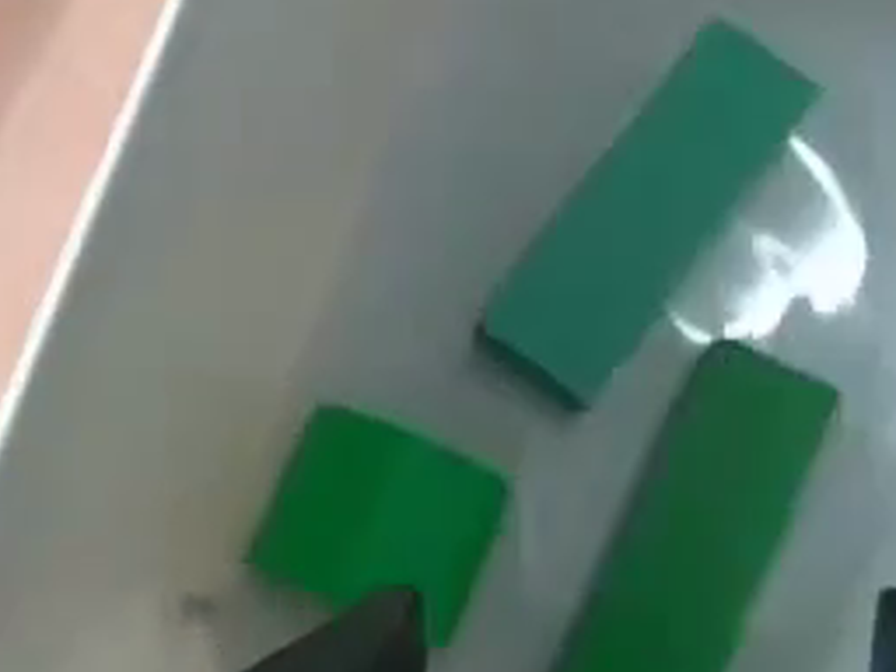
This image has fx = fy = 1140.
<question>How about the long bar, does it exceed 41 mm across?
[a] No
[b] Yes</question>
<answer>[a]</answer>
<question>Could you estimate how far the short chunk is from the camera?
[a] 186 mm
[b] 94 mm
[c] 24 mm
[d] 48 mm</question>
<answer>[a]</answer>
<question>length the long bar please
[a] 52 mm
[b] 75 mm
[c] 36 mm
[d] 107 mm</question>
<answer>[b]</answer>
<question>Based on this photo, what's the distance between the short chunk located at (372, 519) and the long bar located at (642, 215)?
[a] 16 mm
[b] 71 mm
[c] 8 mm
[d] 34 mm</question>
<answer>[b]</answer>
